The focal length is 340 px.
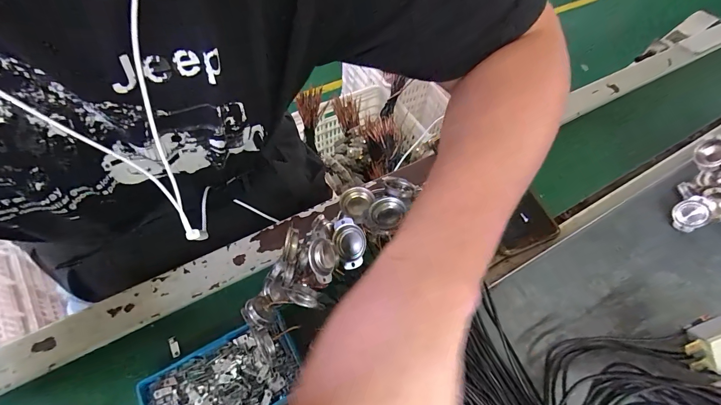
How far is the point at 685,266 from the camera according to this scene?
0.328 m

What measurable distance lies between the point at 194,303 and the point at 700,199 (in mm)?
498

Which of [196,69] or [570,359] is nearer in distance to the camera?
[196,69]

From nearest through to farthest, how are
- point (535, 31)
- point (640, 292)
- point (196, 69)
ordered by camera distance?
point (196, 69), point (535, 31), point (640, 292)

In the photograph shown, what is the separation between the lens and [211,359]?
10.84 inches

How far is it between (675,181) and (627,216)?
8.2 cm

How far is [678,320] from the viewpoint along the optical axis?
0.969ft

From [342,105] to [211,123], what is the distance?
0.830 metres

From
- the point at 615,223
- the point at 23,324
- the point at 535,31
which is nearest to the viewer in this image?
the point at 535,31

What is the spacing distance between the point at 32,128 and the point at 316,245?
0.592 feet

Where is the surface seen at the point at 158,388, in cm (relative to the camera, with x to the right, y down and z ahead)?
(-15.6, 14.3, 26.0)

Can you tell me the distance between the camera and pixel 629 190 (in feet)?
1.302

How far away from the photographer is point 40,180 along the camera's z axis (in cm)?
21.4

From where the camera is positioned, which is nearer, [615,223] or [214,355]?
[214,355]

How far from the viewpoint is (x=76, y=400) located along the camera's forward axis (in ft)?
0.879

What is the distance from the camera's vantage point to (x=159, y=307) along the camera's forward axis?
1.003 ft

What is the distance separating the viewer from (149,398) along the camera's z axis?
256 millimetres

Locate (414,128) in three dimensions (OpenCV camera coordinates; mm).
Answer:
(160, -219, 998)

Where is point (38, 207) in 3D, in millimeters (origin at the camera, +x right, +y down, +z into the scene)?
(-217, 3, 227)

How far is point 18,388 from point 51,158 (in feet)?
0.636

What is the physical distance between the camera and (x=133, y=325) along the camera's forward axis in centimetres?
29.7

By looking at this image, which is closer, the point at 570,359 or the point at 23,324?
the point at 570,359

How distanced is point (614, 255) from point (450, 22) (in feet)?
0.903
